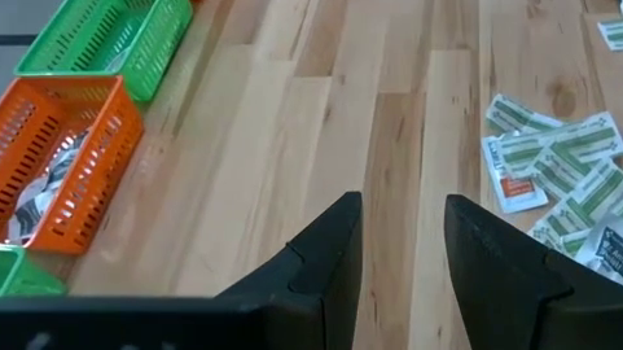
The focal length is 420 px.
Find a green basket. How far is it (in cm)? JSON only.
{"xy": [112, 34], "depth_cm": 46.1}
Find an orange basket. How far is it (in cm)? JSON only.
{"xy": [51, 108], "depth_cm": 38.8}
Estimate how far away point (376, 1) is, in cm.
42.9
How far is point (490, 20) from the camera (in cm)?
39.0
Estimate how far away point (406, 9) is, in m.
0.42
